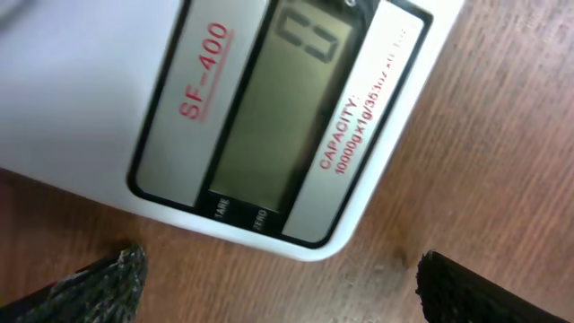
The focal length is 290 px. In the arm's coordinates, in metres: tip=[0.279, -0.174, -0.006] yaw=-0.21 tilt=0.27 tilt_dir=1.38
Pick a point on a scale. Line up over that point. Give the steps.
Scale: pixel (210, 112)
Spot straight below the gripper: (285, 256)
Offset right in the image: about -0.018 m
Offset up in the image: about 0.049 m
Image right, in the arm's axes = (cos(yaw), sin(yaw)) = (cos(-0.21), sin(-0.21)) = (0.978, -0.208)
Image up, in the arm's axes = (-sin(yaw), cos(yaw)) = (0.208, 0.978)
Move = offset right * image right + offset up * image up = -0.018 * (0.978, -0.208) + 0.049 * (0.208, 0.978) = (-0.007, 0.052) m
New position = tip + move = (0.279, -0.174) + (-0.007, 0.052) = (0.272, -0.122) m
Length of the move = sqrt((-0.007)^2 + 0.052^2) = 0.052 m
Lined up to begin with (within 0.02 m)? 0.052 >= 0.02, so no
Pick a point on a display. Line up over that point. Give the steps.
Display: pixel (303, 58)
Spot straight below the gripper: (285, 256)
Offset right in the image: about 0.005 m
Offset up in the image: about 0.062 m
Image right, in the arm's axes = (cos(yaw), sin(yaw)) = (cos(-0.21), sin(-0.21)) = (0.978, -0.208)
Image up, in the arm's axes = (-sin(yaw), cos(yaw)) = (0.208, 0.978)
Move = offset right * image right + offset up * image up = 0.005 * (0.978, -0.208) + 0.062 * (0.208, 0.978) = (0.018, 0.060) m
New position = tip + move = (0.279, -0.174) + (0.018, 0.060) = (0.297, -0.114) m
Length of the move = sqrt(0.018^2 + 0.060^2) = 0.063 m
Lined up to begin with (within 0.02 m)? 0.063 >= 0.02, so no
